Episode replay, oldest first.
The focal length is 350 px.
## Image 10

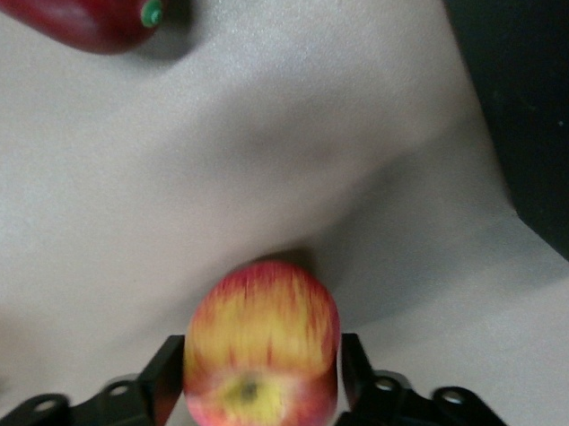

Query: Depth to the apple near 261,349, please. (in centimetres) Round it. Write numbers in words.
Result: Thirteen centimetres
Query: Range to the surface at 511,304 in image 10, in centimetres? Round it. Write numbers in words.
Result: Eighteen centimetres
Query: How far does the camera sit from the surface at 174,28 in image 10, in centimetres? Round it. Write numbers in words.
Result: Fourteen centimetres
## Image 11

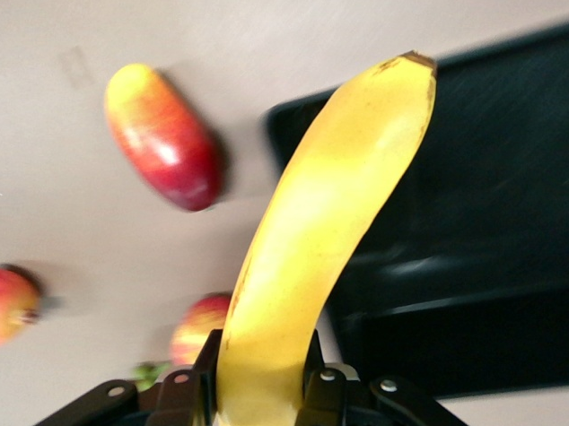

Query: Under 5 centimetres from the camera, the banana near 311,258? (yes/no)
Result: No
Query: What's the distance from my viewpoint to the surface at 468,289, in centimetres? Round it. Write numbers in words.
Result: Thirty-three centimetres
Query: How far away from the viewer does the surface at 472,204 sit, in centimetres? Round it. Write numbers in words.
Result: Thirty centimetres
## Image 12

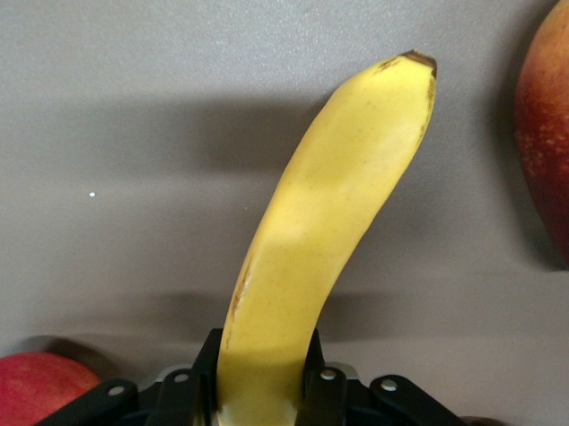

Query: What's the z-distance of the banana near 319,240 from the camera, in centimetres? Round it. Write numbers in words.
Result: Eleven centimetres
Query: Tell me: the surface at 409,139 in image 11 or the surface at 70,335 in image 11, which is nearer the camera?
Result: The surface at 409,139 in image 11
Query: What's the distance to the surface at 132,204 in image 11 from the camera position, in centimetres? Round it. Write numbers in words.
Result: Thirty-four centimetres
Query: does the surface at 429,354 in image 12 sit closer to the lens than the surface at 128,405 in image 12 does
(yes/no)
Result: No
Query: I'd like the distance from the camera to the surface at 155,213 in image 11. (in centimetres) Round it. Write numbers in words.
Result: Thirty-four centimetres
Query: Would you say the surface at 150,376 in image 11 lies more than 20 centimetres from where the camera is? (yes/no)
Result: Yes
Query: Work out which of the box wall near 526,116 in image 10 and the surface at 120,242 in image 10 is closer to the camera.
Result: The box wall near 526,116 in image 10
